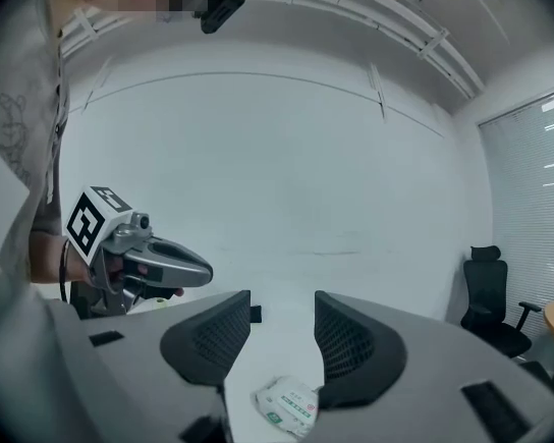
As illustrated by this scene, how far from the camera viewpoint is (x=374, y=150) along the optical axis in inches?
31.30

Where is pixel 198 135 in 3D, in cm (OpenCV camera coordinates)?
(-41.6, -44.5, 69.8)

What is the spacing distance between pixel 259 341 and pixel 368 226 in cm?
85.0

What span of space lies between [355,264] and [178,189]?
3.317ft

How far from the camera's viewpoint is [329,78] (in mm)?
775

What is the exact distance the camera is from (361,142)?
30.95 inches

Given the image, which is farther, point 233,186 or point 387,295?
point 387,295

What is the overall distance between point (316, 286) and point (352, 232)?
0.349m

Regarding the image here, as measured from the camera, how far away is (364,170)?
78.6cm

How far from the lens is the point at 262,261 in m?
0.730

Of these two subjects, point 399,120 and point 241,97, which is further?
point 399,120

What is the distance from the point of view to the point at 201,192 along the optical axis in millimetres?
702

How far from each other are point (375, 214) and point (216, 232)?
2.833ft

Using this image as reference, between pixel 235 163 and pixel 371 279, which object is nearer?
pixel 235 163

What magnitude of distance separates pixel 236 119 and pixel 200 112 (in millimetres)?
221

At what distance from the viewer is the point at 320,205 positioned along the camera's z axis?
75.8 cm

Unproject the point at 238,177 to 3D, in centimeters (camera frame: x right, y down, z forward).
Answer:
(-18.5, -21.2, 72.0)

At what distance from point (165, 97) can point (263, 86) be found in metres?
0.608

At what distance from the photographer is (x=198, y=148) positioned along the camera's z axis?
27.50 inches

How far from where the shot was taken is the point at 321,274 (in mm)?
758

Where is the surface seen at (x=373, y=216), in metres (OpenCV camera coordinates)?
(0.550, -0.028, 0.789)
